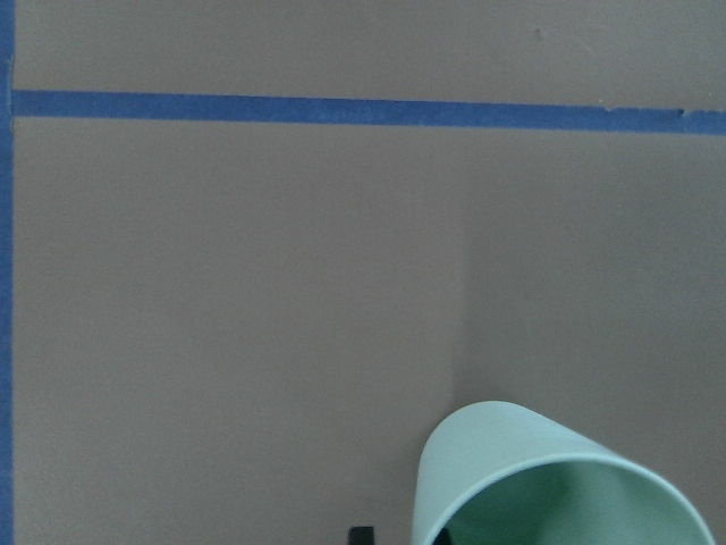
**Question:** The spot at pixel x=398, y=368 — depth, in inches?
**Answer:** 8.1 inches

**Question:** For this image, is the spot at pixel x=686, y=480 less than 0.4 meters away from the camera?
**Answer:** yep

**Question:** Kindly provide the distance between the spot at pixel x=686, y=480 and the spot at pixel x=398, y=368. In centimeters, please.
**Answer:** 12.7 centimeters

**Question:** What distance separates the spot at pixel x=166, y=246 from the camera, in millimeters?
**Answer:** 199 millimeters

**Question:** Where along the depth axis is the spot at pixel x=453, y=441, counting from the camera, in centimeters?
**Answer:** 18.7 centimeters

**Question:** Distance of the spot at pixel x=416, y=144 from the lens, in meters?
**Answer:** 0.203 meters

